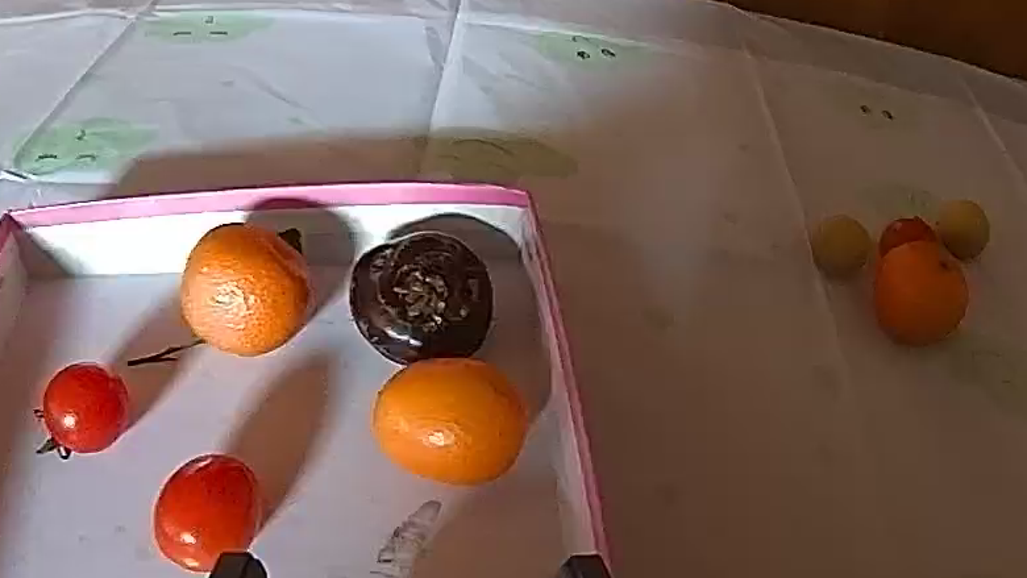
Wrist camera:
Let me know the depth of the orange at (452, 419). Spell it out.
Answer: Eight inches.
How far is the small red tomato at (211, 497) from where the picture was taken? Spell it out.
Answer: Eight inches.
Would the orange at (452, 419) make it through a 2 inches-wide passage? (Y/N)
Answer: Y.
